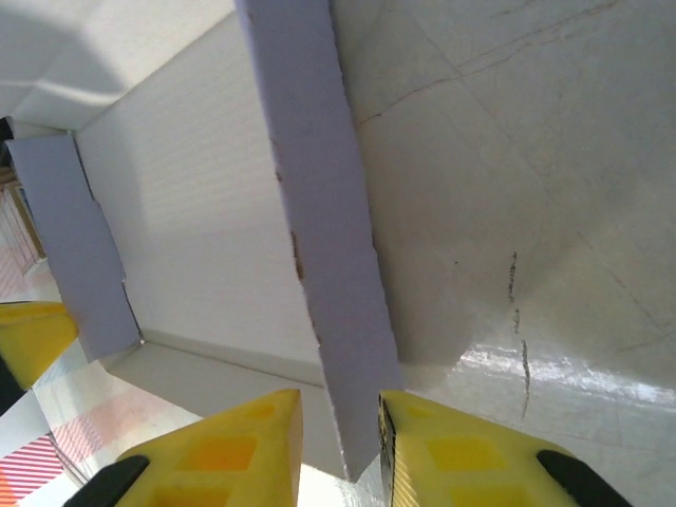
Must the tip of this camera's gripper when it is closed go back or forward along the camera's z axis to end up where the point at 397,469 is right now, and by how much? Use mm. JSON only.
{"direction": "back", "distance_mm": 24}

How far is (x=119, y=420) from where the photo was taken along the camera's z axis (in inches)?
15.09

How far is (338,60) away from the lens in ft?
0.358

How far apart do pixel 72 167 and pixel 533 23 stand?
23.7cm

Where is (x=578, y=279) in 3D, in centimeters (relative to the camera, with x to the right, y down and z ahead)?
(5.3, 0.5, 8.9)

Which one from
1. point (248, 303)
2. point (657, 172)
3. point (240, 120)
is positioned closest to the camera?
point (657, 172)

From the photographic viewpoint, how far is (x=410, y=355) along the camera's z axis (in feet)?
0.415

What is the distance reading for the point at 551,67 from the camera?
0.261 feet

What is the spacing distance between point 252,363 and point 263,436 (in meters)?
0.113

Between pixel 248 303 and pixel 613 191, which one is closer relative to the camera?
pixel 613 191

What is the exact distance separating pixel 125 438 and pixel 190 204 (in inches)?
12.77

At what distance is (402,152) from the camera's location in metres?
0.106

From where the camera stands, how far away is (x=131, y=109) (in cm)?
17.7

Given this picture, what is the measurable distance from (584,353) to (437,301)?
1.43 inches

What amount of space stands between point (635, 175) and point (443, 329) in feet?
0.192

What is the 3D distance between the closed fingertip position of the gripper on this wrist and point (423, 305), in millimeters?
40

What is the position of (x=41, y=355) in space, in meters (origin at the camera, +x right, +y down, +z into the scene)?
(-0.146, 0.050, 0.206)

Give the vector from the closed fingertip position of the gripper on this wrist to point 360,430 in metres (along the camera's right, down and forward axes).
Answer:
(0.006, 0.011, 0.016)

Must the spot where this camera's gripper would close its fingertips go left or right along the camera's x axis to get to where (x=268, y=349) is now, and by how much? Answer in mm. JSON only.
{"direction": "left", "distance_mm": 27}

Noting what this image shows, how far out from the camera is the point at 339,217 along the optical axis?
10.4 centimetres

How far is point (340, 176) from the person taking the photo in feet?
0.342

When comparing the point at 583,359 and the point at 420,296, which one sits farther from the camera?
the point at 420,296

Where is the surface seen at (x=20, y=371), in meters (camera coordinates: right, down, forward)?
(-0.151, 0.056, 0.199)

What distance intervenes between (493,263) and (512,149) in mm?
27

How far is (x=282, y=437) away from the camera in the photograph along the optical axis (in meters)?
0.069

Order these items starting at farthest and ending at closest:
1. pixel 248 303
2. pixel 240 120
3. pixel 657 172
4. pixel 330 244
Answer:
1. pixel 248 303
2. pixel 240 120
3. pixel 330 244
4. pixel 657 172

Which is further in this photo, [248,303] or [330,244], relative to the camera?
[248,303]
